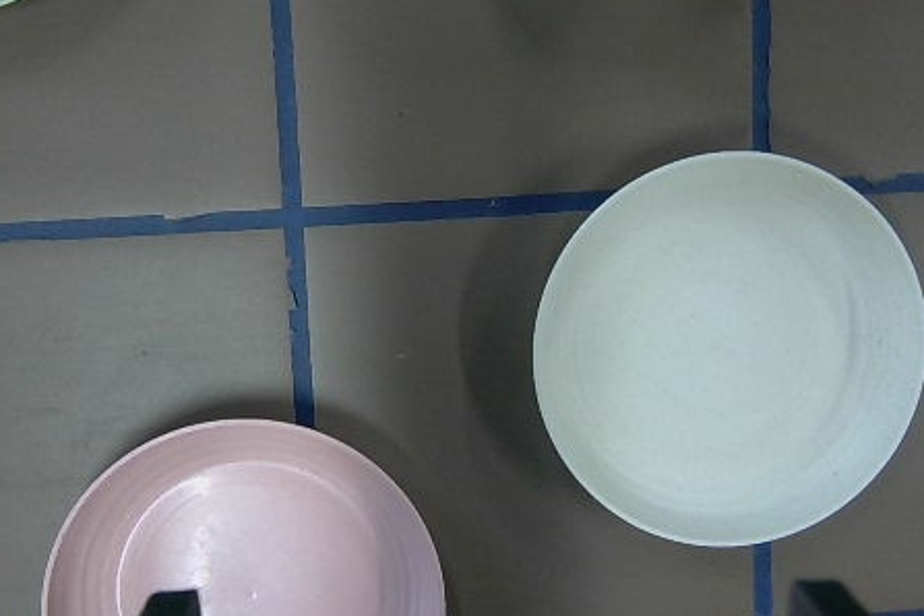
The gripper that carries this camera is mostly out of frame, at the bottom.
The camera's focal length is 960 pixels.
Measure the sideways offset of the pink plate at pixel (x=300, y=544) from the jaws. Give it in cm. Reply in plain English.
The horizontal offset in the image from the tool tip to the pink plate is 7.4 centimetres to the left.
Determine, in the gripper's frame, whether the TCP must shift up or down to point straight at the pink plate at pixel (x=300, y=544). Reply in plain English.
To aim directly at the pink plate at pixel (x=300, y=544), the end effector must shift, in its own frame, down.
